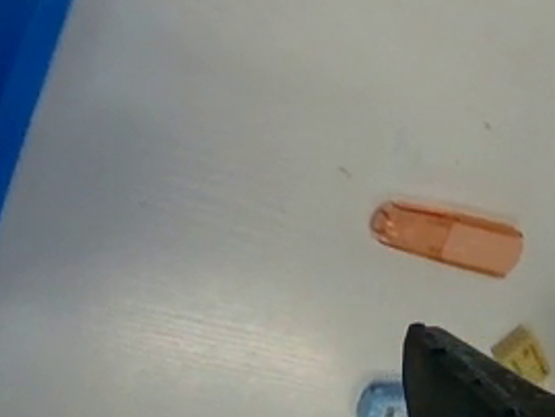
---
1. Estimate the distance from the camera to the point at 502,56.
39.1 centimetres
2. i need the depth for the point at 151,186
34.1 centimetres
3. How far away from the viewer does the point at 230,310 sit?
37.6 centimetres
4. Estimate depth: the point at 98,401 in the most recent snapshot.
36.3 centimetres
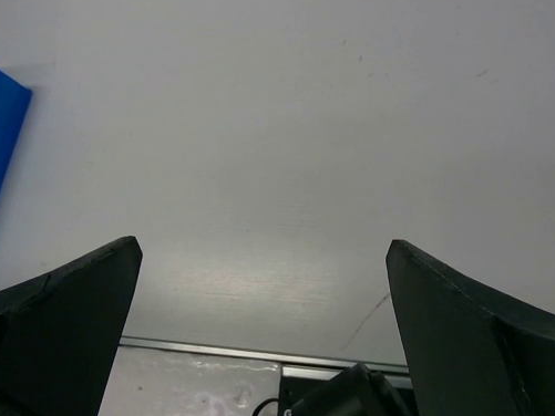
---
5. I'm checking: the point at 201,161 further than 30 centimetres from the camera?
yes
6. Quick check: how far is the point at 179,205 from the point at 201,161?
6.6 centimetres
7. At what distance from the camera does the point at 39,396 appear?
9.1 centimetres
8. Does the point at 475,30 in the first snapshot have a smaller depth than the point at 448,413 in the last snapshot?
no
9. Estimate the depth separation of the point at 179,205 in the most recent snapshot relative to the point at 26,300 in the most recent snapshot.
48.6 centimetres
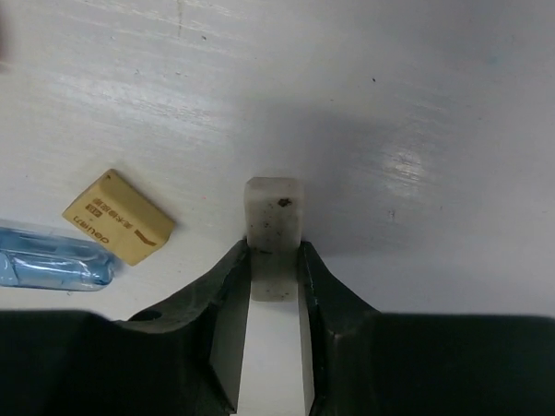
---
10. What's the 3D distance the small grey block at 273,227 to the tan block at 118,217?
5.5 centimetres
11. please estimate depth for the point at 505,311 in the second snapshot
8.6 centimetres
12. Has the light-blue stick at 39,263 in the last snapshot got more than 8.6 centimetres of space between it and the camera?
yes
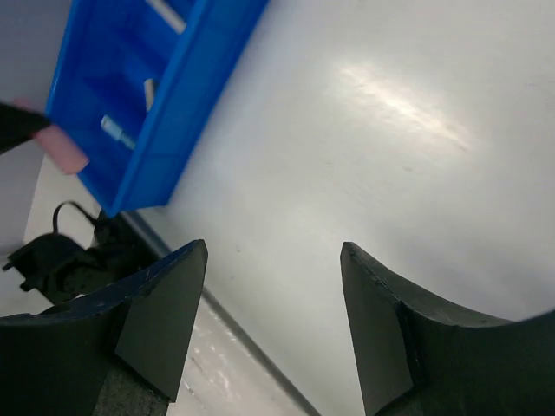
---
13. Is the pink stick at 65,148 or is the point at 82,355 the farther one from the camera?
the pink stick at 65,148
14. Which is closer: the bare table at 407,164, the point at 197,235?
the bare table at 407,164
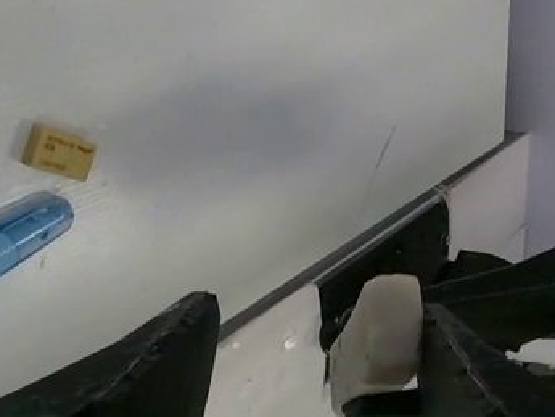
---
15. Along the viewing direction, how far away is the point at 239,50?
42.6 centimetres
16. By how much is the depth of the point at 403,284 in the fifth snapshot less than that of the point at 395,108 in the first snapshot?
21.4 centimetres
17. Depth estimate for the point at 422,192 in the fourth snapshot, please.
30.5 centimetres
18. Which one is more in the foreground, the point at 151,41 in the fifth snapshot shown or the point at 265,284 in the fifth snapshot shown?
the point at 151,41 in the fifth snapshot shown
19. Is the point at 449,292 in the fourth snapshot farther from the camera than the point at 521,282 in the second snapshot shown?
no
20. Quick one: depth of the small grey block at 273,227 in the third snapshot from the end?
13.0 centimetres
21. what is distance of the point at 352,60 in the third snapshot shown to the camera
10.4 centimetres
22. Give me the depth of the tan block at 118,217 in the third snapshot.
13.0 centimetres
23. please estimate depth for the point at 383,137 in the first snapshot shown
37.9 centimetres
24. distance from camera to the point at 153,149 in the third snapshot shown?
12.5 centimetres
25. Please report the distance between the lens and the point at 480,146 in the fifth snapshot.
69.8 centimetres
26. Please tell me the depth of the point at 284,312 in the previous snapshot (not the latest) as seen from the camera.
39.8 centimetres
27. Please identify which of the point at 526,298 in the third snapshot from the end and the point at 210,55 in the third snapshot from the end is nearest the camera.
the point at 210,55 in the third snapshot from the end
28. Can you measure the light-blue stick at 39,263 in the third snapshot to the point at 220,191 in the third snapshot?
8.1 centimetres
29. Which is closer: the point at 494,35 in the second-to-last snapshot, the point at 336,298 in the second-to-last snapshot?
the point at 494,35 in the second-to-last snapshot
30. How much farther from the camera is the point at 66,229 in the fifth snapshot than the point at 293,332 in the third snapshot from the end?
18.3 centimetres
